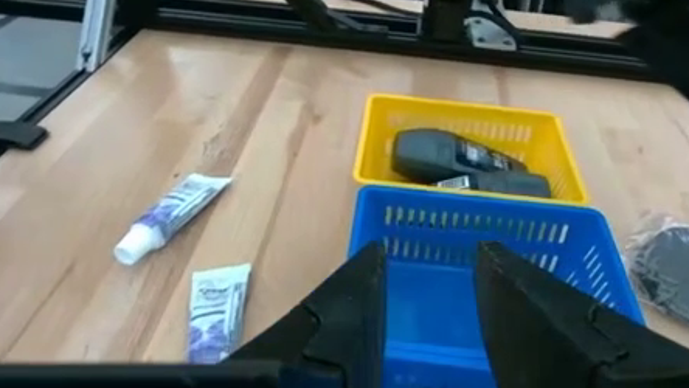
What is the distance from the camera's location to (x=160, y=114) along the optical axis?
1.519 feet

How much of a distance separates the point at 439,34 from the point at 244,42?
22.4 centimetres

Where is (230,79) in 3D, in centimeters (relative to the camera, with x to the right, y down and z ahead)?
(-11.5, -11.7, 51.7)

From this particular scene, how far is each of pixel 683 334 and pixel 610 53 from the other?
392 mm

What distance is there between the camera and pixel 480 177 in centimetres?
34.8

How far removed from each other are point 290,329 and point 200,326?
232 millimetres

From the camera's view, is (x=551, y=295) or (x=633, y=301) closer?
(x=551, y=295)

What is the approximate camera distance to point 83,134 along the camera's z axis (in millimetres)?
436

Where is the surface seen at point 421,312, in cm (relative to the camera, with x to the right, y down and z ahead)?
(4.8, 7.3, 30.8)

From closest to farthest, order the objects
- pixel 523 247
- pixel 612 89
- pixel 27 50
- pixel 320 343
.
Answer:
1. pixel 320 343
2. pixel 523 247
3. pixel 612 89
4. pixel 27 50

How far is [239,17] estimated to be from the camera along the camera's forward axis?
0.585m

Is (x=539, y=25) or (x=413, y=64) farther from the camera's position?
(x=539, y=25)

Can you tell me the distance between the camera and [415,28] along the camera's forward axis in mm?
598

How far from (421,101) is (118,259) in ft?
0.795

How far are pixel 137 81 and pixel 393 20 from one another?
298 mm

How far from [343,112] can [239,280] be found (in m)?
0.217

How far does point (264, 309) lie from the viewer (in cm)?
31.0

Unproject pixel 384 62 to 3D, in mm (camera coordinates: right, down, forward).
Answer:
(45, -148, 557)

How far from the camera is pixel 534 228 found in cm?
31.1

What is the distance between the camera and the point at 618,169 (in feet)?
1.398

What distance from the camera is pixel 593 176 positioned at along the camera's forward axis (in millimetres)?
420

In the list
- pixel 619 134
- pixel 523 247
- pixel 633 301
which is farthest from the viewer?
pixel 619 134

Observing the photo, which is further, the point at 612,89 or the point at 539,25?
the point at 539,25
